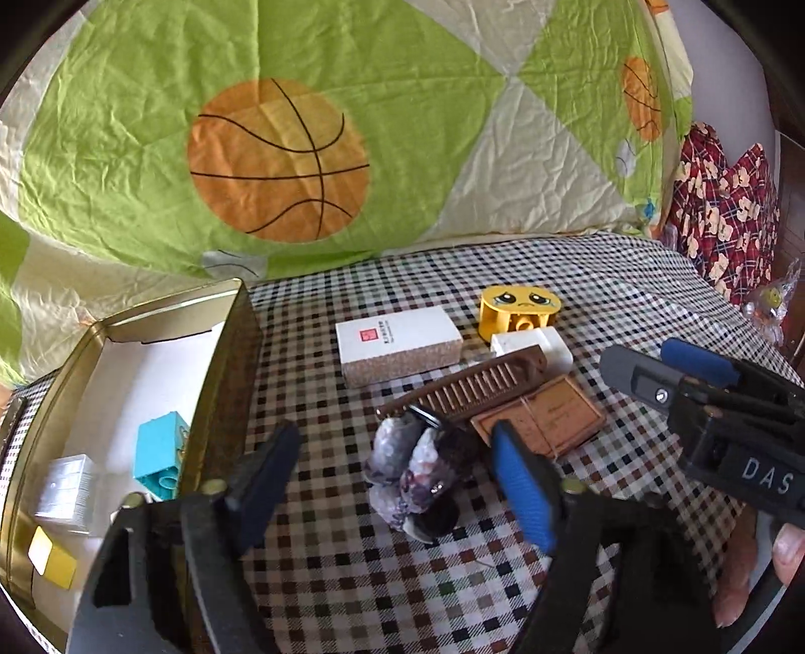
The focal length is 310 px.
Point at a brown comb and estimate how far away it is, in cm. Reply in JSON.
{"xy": [477, 388], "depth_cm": 16.0}
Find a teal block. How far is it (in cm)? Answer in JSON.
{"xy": [161, 453], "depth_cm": 11.8}
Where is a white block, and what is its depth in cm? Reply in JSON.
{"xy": [555, 348], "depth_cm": 18.2}
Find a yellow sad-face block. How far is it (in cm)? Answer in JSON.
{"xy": [517, 307], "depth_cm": 20.5}
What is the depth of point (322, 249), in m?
0.29
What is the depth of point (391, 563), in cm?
11.3
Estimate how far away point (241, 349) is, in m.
0.19
